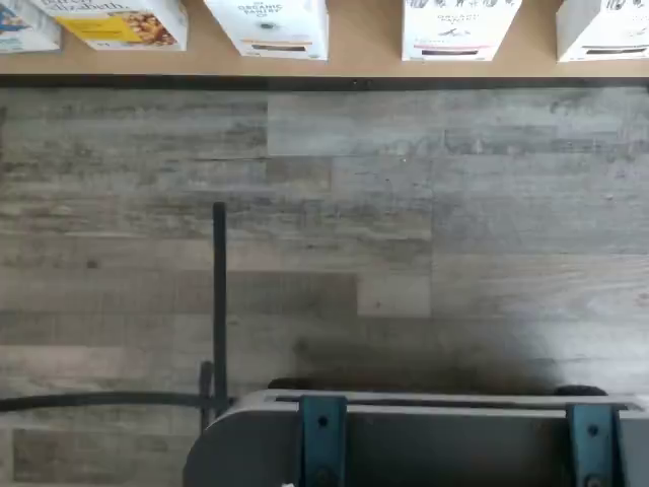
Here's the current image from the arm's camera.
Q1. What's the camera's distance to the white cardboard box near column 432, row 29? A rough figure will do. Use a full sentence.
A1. From the lens, the white cardboard box near column 432, row 29 is about 70 cm away.

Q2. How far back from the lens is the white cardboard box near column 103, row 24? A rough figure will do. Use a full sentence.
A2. The white cardboard box near column 103, row 24 lies at roughly 76 cm from the camera.

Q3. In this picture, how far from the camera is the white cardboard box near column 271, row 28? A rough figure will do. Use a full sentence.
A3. As far as I can tell, the white cardboard box near column 271, row 28 is 74 cm from the camera.

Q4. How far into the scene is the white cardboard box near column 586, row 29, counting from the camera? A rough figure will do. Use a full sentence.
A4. Measured from the camera, the white cardboard box near column 586, row 29 is 69 cm away.

